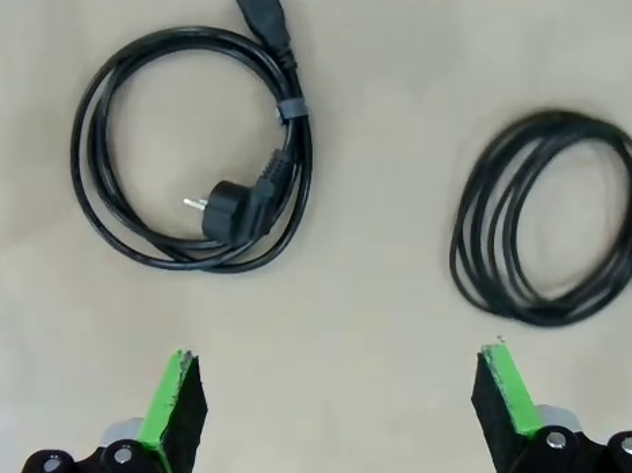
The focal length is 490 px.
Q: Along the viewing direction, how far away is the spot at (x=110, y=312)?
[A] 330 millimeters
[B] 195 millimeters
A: [A] 330 millimeters
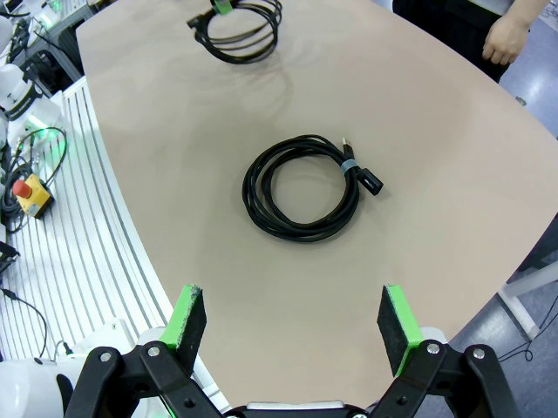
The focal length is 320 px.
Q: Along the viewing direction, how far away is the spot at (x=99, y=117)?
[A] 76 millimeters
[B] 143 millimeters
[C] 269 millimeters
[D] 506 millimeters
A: [D] 506 millimeters
